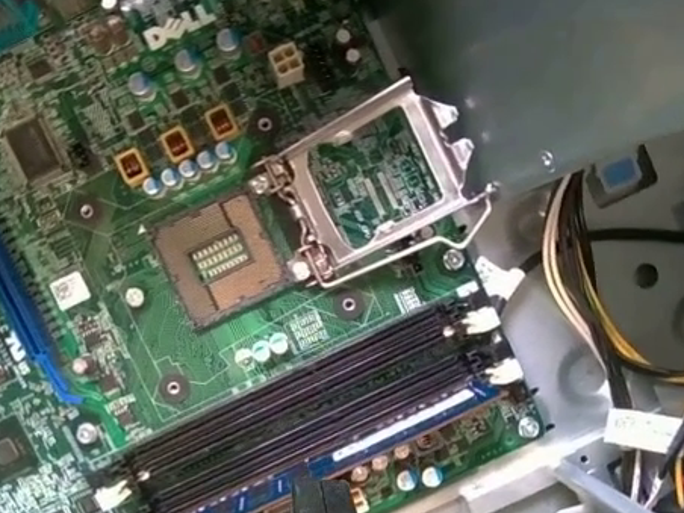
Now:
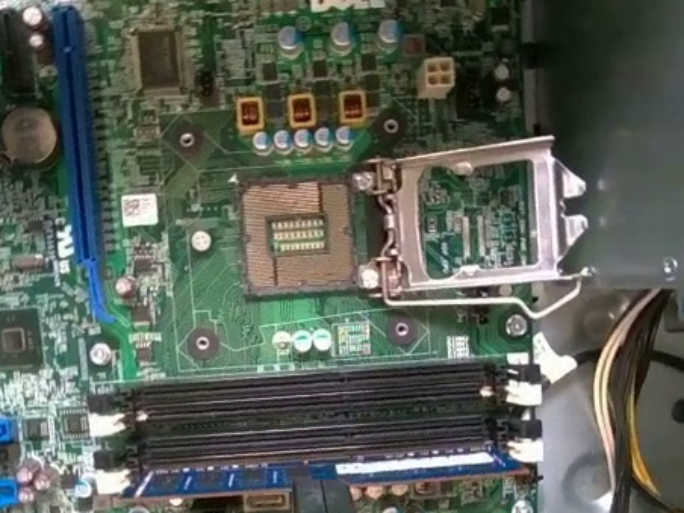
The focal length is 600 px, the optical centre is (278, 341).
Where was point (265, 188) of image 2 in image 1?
[173, 226]
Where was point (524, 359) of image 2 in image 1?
[473, 287]
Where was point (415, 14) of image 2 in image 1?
[246, 14]
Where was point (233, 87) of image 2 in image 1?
[109, 147]
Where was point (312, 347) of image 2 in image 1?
[272, 354]
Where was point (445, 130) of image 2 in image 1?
[316, 108]
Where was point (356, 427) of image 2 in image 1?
[342, 410]
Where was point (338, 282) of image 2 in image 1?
[272, 285]
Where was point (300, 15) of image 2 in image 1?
[143, 58]
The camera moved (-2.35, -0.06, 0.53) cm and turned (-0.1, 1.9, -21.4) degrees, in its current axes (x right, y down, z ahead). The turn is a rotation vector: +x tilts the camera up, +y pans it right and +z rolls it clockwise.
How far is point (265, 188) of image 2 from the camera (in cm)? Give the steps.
In image 1: (173, 226)
Lens distortion: small
With the camera's turn undone = (173, 226) rotated by (0.1, -1.9, 21.4) degrees = (203, 190)
Disparity in x = 203 − 265 = -62 px
Pixels from centre = 203 − 278 = -75 px
Depth = (focal length × move right − pixels from centre × move ahead) / disparity = (600 × (-2.35) − (-75) × 0.53) / (-62) = (-1410 − (-39.75)) / (-62) = -1370.25 / (-62) = 22.1 cm
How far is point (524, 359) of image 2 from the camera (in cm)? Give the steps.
In image 1: (473, 287)
Lens distortion: small
With the camera's turn undone = (473, 287) rotated by (0.1, -1.9, 21.4) degrees = (458, 357)
Disparity in x = 458 − 524 = -66 px
Pixels from centre = 458 − 278 = 180 px
Depth = (focal length × move right − pixels from centre × move ahead) / disparity = (600 × (-2.35) − 180 × 0.53) / (-66) = (-1410 − 95.4) / (-66) = -1505.4 / (-66) = 22.8 cm
